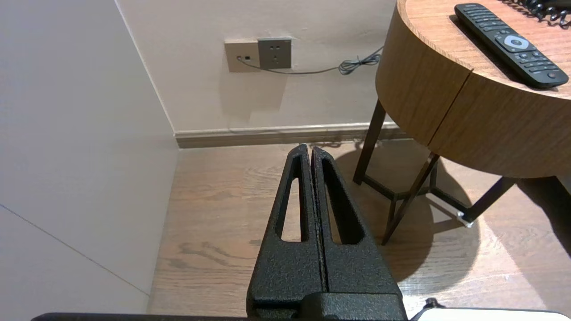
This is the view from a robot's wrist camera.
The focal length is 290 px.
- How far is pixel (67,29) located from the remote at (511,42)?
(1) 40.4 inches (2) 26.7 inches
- 2
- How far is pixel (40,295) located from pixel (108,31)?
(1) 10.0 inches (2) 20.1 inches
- 2
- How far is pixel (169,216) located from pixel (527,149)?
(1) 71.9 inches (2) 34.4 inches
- 2
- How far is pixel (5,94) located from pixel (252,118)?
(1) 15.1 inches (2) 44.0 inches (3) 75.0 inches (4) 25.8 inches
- 4
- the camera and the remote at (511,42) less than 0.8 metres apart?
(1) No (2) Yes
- 2
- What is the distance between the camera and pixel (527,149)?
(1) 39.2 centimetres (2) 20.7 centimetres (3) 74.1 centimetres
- 1
